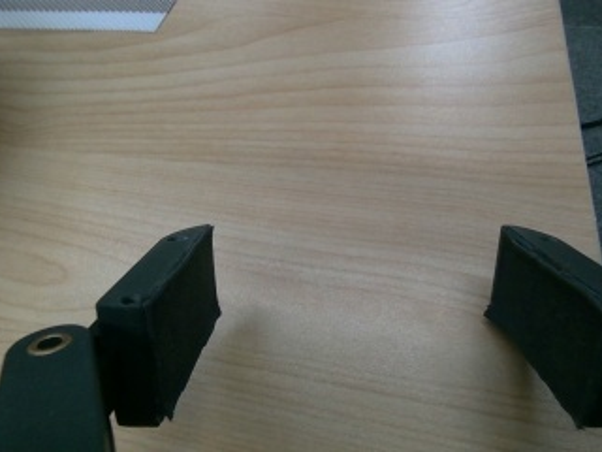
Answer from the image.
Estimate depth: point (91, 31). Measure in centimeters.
About 20.2 centimeters.
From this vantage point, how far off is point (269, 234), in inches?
About 5.0 inches.
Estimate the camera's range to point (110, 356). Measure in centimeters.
About 6.7 centimeters.
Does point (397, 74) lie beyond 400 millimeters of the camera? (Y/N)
N.
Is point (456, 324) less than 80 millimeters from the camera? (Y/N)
N.
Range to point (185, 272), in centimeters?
About 7.9 centimeters.
